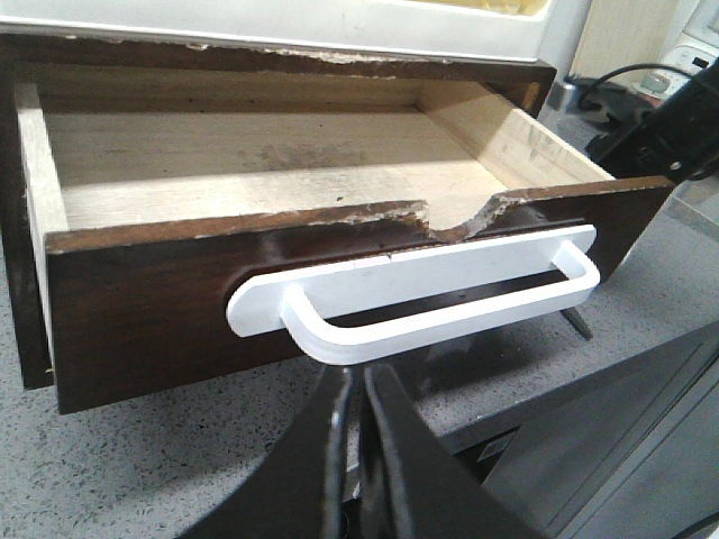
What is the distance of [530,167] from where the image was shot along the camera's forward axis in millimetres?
395

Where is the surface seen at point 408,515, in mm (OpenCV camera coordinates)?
(5, 30, 61)

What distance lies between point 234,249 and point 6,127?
124 millimetres

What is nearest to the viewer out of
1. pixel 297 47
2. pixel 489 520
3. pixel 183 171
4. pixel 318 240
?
pixel 489 520

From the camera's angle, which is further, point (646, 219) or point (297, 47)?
point (646, 219)

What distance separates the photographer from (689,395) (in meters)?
0.76

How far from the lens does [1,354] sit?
1.095 feet

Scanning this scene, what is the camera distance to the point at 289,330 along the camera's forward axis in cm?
20.8

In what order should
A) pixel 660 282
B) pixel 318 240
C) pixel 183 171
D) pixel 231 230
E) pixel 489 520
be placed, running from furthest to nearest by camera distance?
1. pixel 660 282
2. pixel 183 171
3. pixel 318 240
4. pixel 231 230
5. pixel 489 520

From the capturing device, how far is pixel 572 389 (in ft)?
1.44

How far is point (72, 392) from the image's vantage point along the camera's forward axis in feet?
0.64

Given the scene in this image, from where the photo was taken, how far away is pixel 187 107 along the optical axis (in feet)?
1.23

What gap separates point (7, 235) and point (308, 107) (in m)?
0.24

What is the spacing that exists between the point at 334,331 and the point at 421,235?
60mm

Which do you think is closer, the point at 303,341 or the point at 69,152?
the point at 303,341

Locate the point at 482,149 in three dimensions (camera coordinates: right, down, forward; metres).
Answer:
(0.095, -0.074, 0.431)

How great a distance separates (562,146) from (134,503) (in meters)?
0.33

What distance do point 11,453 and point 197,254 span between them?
198 millimetres

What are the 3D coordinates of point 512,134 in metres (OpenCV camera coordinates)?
(0.112, -0.081, 0.406)

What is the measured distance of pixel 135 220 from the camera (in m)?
0.28

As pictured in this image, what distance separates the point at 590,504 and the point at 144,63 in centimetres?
94.8

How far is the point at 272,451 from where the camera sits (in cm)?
7.5

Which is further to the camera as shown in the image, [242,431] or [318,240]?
[242,431]
